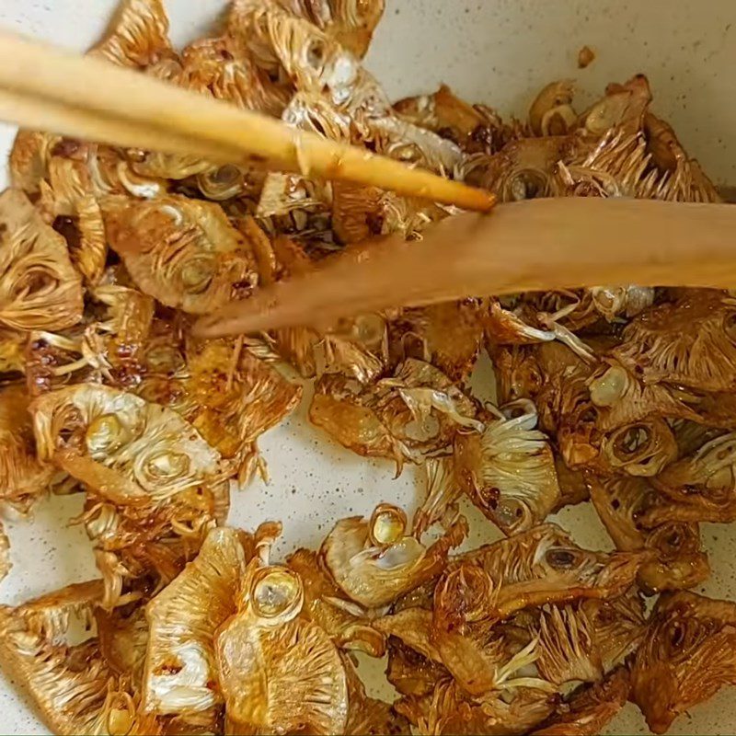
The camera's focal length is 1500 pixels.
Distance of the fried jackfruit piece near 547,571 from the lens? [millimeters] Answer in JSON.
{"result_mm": 340}
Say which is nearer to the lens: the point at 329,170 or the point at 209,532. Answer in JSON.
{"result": "point at 329,170"}
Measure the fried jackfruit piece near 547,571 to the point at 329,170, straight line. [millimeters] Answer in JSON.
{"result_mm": 111}
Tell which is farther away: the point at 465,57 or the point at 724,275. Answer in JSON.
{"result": "point at 465,57"}
